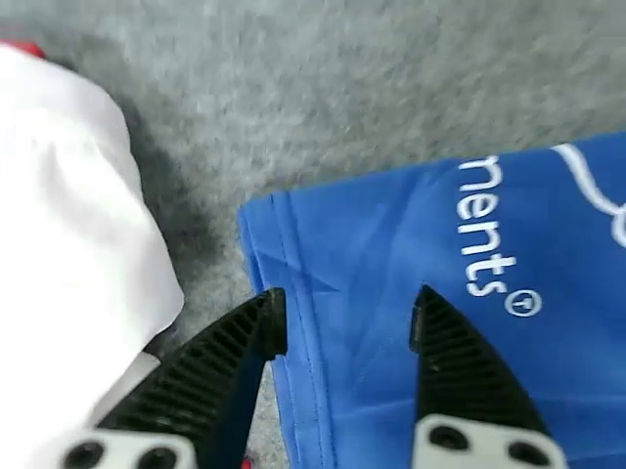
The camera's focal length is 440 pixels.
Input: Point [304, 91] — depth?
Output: 158 millimeters.
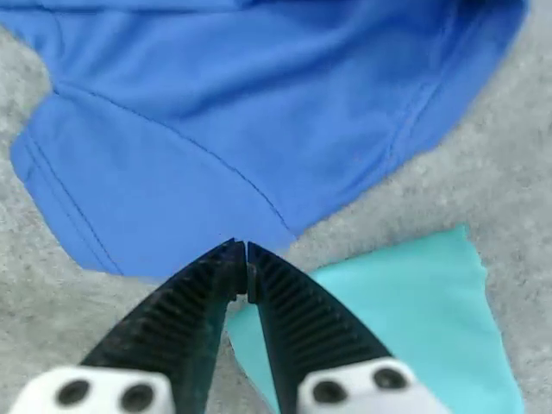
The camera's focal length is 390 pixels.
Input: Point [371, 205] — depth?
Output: 212 millimeters.
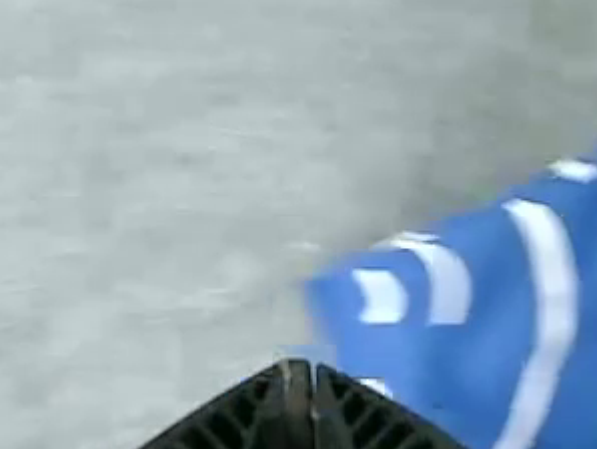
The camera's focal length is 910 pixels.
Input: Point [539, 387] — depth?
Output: 184 millimeters.
